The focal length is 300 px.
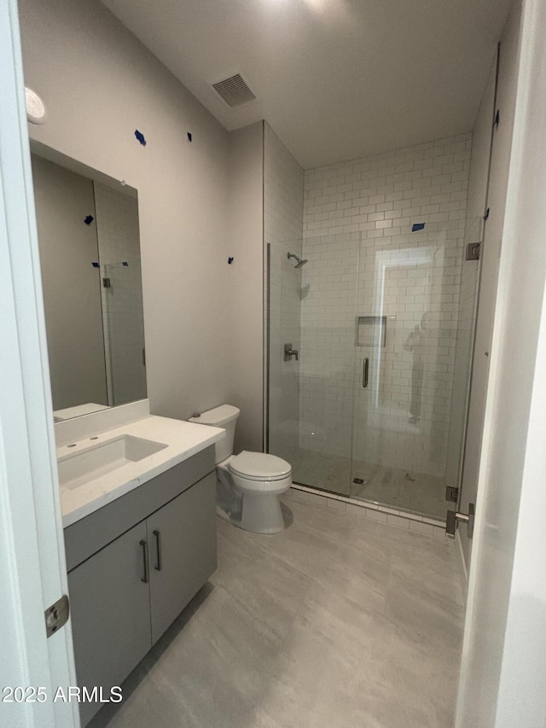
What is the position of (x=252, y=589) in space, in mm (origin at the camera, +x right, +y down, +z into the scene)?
(-110, 1184, 1592)

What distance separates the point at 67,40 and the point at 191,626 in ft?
8.71

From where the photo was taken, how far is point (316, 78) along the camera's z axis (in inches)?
73.2

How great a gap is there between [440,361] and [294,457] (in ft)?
5.13

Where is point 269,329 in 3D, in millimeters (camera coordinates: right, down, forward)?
(-32, -288, 2496)

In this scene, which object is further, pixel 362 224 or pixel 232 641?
pixel 362 224

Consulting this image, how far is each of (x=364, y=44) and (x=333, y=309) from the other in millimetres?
1771

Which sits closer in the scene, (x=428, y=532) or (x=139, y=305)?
(x=139, y=305)

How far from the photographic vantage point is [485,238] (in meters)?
1.77

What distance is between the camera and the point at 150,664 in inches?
48.8

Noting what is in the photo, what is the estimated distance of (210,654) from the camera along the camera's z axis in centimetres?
128

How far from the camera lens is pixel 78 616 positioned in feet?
2.98

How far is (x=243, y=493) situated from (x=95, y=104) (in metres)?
2.28

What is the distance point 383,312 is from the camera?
276 centimetres

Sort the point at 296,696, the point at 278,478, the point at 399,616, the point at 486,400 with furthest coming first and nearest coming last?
the point at 278,478, the point at 399,616, the point at 296,696, the point at 486,400

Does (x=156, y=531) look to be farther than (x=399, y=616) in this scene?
No

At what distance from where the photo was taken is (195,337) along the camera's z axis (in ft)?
7.08

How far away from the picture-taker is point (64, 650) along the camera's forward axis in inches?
19.0

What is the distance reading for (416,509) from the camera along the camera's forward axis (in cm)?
219

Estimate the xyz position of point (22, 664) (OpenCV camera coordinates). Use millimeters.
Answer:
(-341, 409, 412)

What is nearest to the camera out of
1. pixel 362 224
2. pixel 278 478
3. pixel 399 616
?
pixel 399 616

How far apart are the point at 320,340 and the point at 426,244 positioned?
1.22 m

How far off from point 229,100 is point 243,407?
2.19 metres
